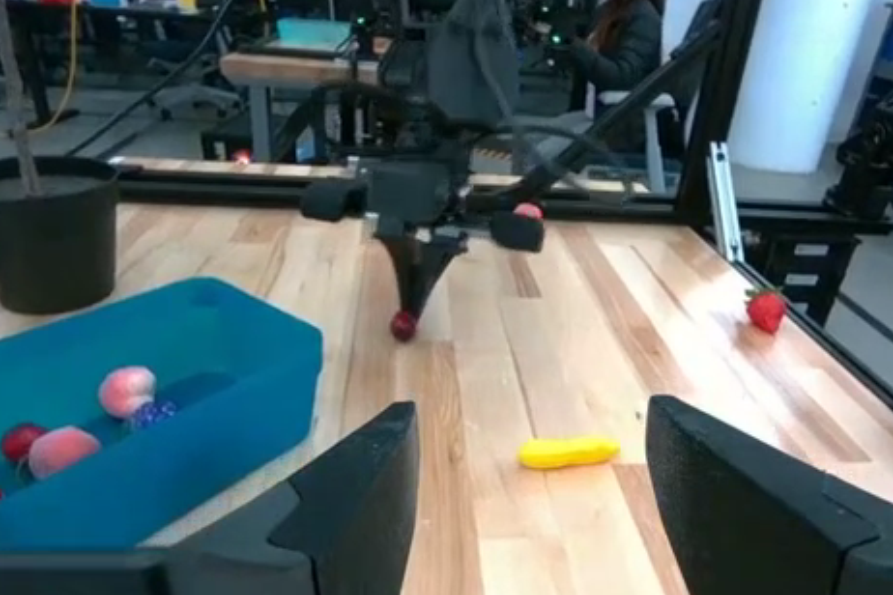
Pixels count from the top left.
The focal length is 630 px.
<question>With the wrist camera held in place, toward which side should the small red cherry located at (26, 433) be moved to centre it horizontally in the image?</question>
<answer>Right</answer>
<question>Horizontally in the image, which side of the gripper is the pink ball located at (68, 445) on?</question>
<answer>Left</answer>
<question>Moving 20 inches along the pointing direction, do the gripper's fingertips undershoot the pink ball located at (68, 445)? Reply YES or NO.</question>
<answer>NO</answer>
